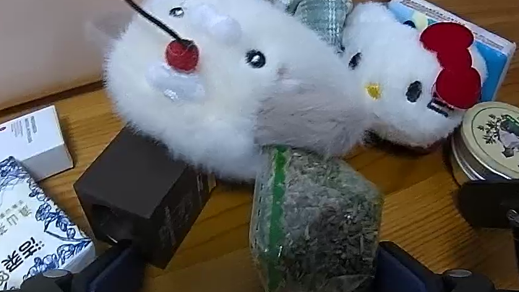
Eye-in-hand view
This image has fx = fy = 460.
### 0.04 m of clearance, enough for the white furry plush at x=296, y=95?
No

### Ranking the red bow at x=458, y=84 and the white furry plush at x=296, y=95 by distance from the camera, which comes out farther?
The red bow.

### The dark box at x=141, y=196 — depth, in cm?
About 14.5 cm.

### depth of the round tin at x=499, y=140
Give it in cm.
Close to 18.1 cm.

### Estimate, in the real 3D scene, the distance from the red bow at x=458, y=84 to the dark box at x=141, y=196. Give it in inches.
It's about 4.9 in.

